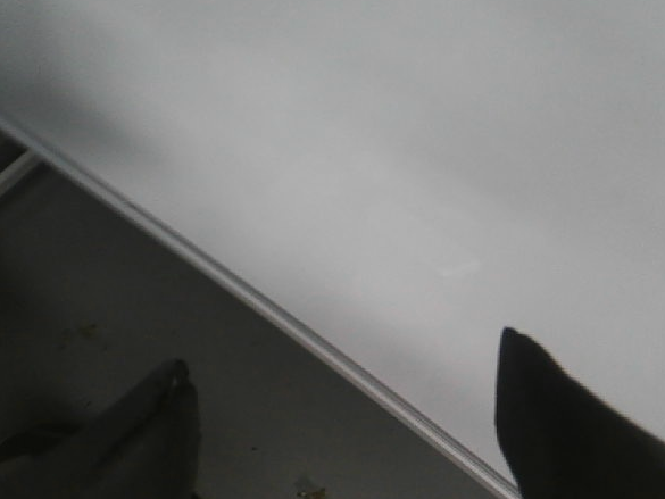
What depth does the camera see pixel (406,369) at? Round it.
It's about 0.35 m away.
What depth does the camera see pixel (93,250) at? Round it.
It's about 1.14 m away.
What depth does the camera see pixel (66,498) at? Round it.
It's about 0.07 m away.
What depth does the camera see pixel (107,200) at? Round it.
It's about 0.41 m away.
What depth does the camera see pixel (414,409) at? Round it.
It's about 0.37 m away.
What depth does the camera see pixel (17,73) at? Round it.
It's about 0.42 m away.
